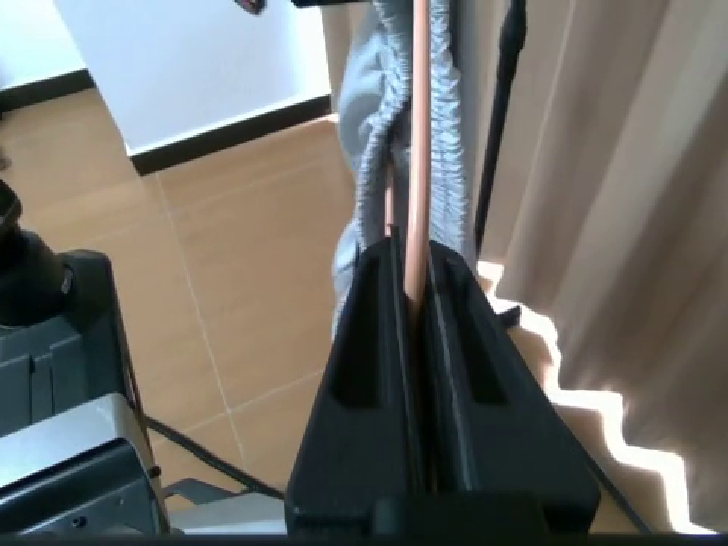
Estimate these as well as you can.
If you measured from the camera, would the spot at pixel (x=293, y=223) or the spot at pixel (x=241, y=153) be closer? Tell me briefly. Answer: The spot at pixel (x=293, y=223), it seems.
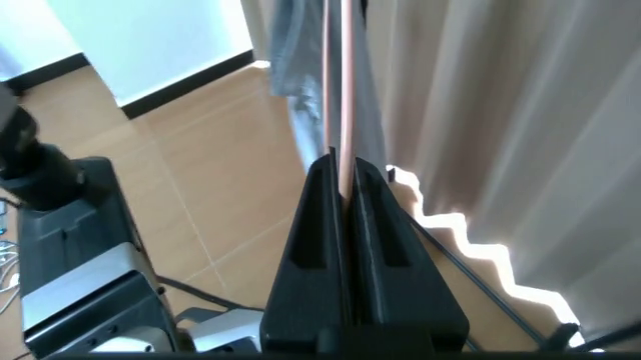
If you measured from the camera, would the spot at pixel (x=220, y=342) or the spot at pixel (x=233, y=54) be closer? Tell me briefly. Answer: The spot at pixel (x=220, y=342), it seems.
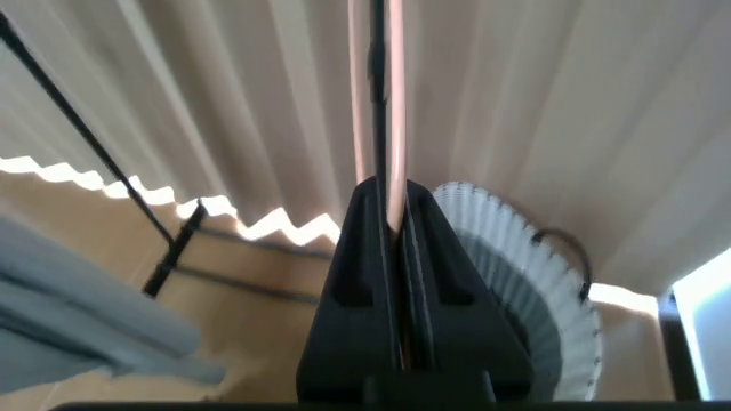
If you measured from the camera, would the spot at pixel (x=143, y=59) or the spot at pixel (x=633, y=97) be closer? Tell me briefly. Answer: The spot at pixel (x=633, y=97), it seems.
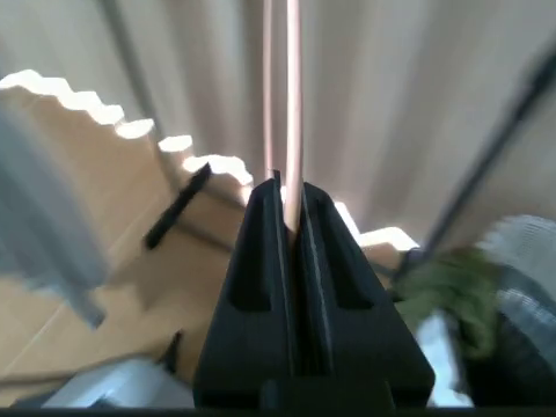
If you measured from the camera, would the spot at pixel (x=139, y=52) or the spot at pixel (x=117, y=124) be closer? Tell me briefly. Answer: The spot at pixel (x=139, y=52), it seems.
